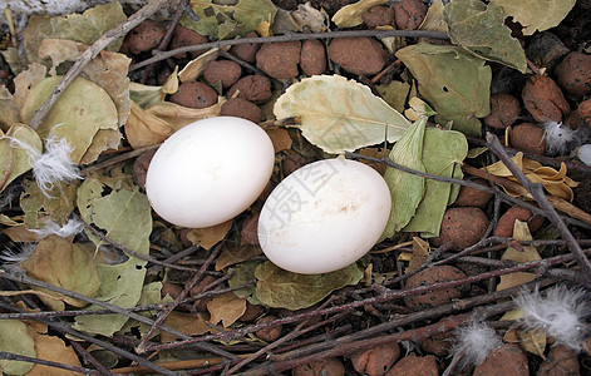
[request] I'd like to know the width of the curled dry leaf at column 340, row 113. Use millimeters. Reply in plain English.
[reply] From the image, the width of the curled dry leaf at column 340, row 113 is estimated at 22 mm.
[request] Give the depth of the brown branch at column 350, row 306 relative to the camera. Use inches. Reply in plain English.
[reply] In camera coordinates, the brown branch at column 350, row 306 has a depth of 9 in.
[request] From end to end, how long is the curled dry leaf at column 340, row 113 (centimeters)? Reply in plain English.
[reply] At full length, the curled dry leaf at column 340, row 113 measures close to 4 cm.
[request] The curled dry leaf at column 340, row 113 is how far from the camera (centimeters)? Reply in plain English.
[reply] The curled dry leaf at column 340, row 113 is at a depth of 24 cm.
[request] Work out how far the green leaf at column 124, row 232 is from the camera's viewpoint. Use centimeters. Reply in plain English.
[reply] The distance from the camera to the green leaf at column 124, row 232 is 25 cm.
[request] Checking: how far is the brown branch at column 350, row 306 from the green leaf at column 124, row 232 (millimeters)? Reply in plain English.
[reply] Measured in 3D, the distance from the brown branch at column 350, row 306 to the green leaf at column 124, row 232 is 73 mm.
